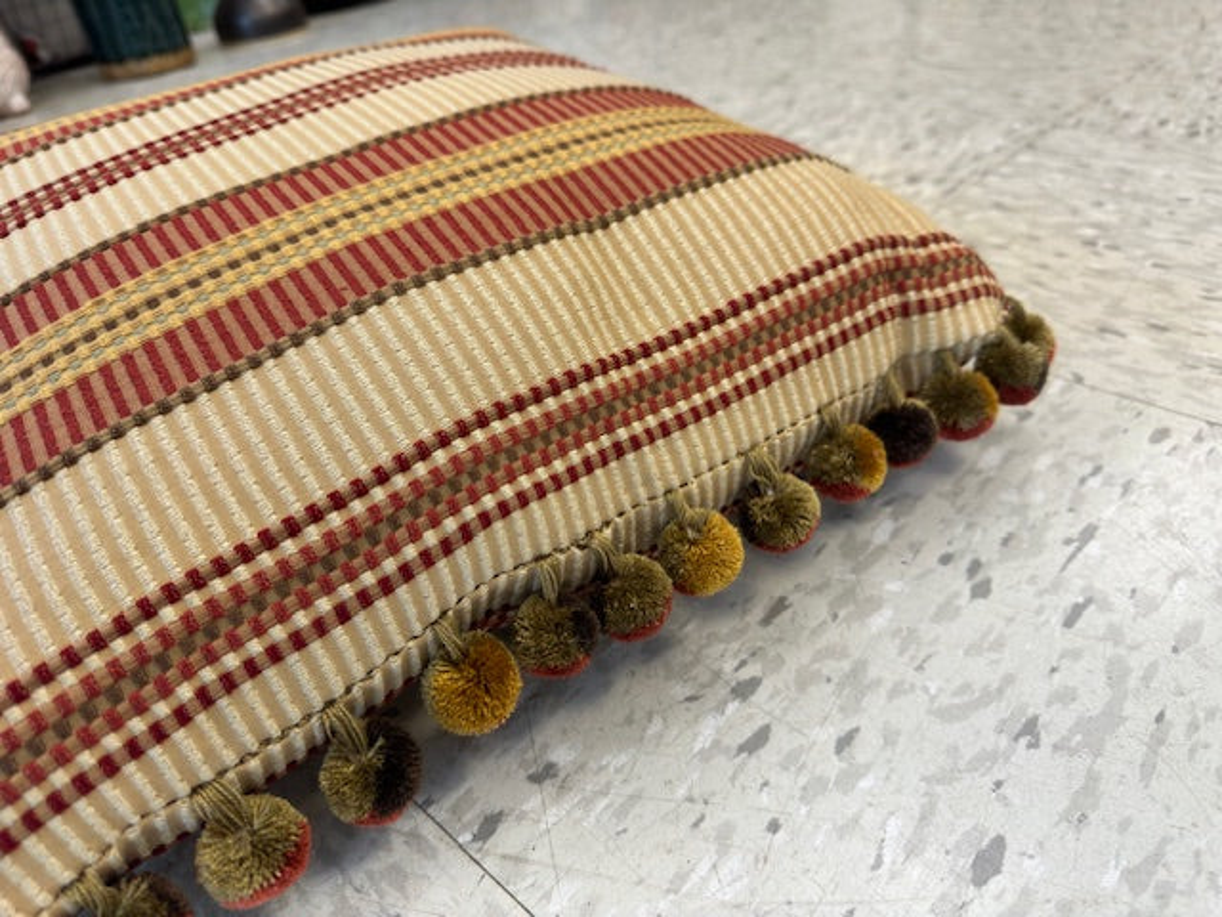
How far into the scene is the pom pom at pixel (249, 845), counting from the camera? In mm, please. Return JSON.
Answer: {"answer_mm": 299}
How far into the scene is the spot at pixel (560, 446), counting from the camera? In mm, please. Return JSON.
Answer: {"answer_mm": 335}
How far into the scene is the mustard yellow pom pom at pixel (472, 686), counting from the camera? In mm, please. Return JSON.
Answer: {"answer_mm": 327}
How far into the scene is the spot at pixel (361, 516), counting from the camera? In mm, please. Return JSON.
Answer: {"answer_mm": 310}
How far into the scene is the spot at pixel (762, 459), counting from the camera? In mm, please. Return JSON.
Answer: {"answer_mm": 369}
